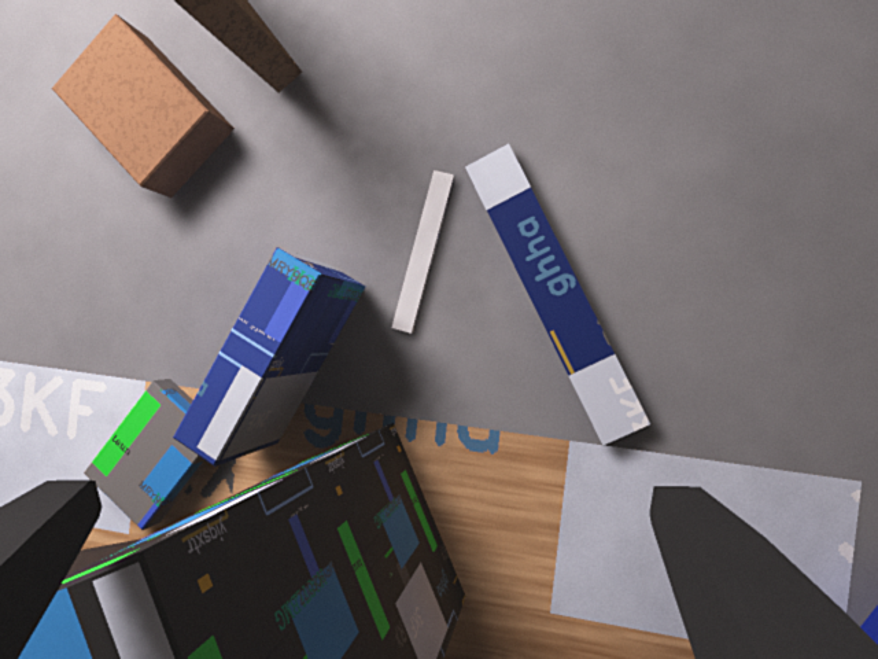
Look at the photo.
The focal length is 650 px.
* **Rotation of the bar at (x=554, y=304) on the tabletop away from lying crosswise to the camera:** 64 degrees
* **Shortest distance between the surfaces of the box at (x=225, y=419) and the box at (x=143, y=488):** 0.9 cm
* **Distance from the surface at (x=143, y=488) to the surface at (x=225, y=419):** 8.2 cm
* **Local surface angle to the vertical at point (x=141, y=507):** 90 degrees
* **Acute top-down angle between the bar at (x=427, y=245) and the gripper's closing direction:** 75 degrees
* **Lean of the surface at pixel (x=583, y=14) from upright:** 90 degrees
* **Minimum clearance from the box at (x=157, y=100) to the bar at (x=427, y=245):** 9.5 cm
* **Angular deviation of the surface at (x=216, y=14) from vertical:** 0 degrees
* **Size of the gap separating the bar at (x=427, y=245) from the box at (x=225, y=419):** 1.7 cm
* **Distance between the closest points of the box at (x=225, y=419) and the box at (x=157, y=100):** 7.6 cm
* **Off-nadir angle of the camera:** 10 degrees
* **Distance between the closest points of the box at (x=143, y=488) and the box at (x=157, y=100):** 8.3 cm
